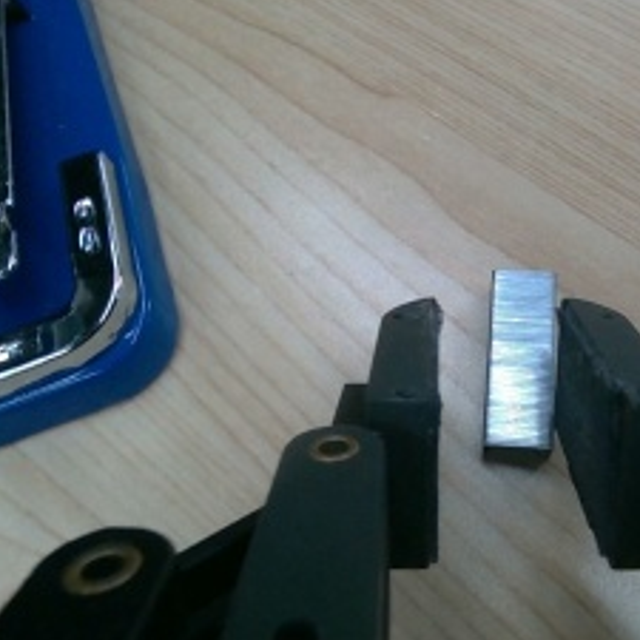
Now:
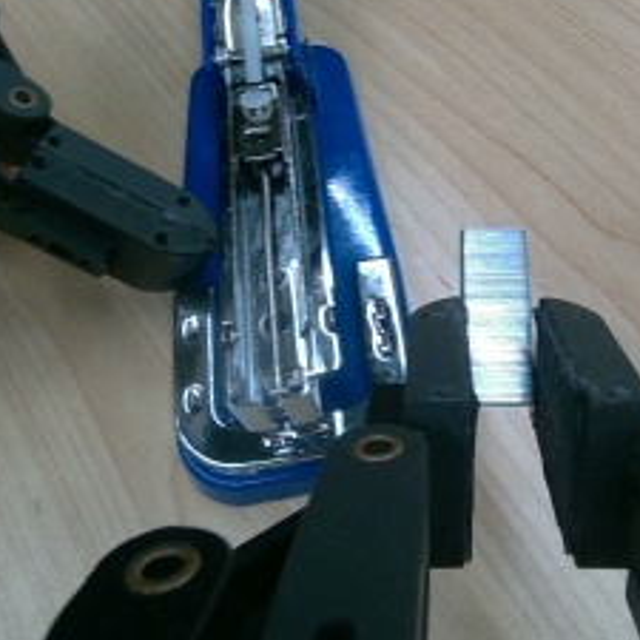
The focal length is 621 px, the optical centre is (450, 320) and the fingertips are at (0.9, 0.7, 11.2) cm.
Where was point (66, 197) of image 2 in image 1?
out of view
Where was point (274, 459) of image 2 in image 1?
out of view
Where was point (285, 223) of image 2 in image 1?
out of view
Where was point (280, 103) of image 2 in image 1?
out of view
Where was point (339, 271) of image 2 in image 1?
[30, 170]
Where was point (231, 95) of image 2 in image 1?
out of view
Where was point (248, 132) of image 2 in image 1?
out of view
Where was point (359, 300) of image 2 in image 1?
[60, 201]
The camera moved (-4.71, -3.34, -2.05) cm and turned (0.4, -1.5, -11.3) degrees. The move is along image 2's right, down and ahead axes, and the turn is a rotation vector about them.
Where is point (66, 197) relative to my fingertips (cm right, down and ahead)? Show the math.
In image 1: out of view, so can't triangulate
Depth by eye ≈ 12.5 cm
Right of the camera = (x - centre x) * depth / focal length = (66 - 450) * 12.5 / 621 = -7.7 cm
Down from the camera = (y - centre y) * depth / focal length = (197 - 320) * 12.5 / 621 = -2.5 cm
From the fingertips = (right, down, depth) - fingertips = (-7.7, -2.5, 12.5) - (0.9, 0.7, 11.2) = (-8.6, -3.2, 1.3) cm
Between the fingers? no
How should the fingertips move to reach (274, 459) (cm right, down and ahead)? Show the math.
In image 1: out of view, so can't triangulate
Depth by eye ≈ 13.1 cm
Right of the camera = (x - centre x) * depth / focal length = (274 - 450) * 13.1 / 621 = -3.7 cm
Down from the camera = (y - centre y) * depth / focal length = (459 - 320) * 13.1 / 621 = 2.9 cm
From the fingertips = (right, down, depth) - fingertips = (-3.7, 2.9, 13.1) - (0.9, 0.7, 11.2) = (-4.6, 2.2, 1.9) cm
Between the fingers? no
